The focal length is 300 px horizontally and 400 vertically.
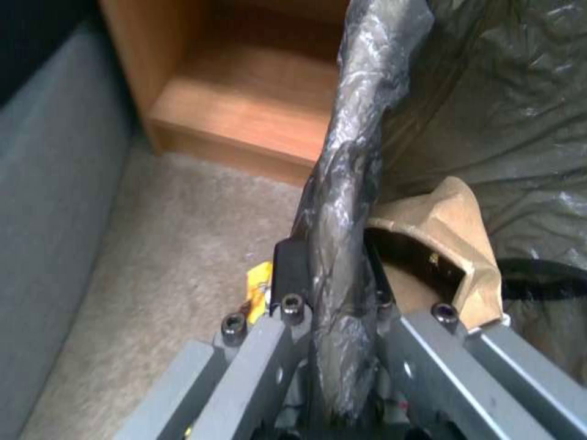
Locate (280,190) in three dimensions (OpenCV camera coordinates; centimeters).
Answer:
(-1.8, -3.9, 49.9)

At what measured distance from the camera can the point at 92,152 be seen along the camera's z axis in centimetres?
39.9

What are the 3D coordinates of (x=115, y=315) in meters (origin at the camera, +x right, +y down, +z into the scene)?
(-0.238, 0.094, 0.401)

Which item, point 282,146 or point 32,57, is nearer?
point 32,57

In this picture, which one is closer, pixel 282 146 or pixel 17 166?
pixel 17 166

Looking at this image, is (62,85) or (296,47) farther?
(296,47)

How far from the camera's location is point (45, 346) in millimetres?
354

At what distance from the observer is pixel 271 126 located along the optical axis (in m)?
0.469

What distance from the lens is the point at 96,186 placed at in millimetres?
412

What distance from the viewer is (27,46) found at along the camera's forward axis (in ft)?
0.993

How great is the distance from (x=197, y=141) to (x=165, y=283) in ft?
0.605

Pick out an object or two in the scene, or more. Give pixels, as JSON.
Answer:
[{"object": "yellow wrapper scrap", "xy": [258, 288]}]

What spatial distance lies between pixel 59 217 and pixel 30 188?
4.7cm

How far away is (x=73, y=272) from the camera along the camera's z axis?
15.20 inches

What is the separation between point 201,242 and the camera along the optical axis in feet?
1.481

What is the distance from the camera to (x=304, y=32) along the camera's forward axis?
0.581 m

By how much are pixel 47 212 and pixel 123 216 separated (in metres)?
0.129

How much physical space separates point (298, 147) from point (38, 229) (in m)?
0.328
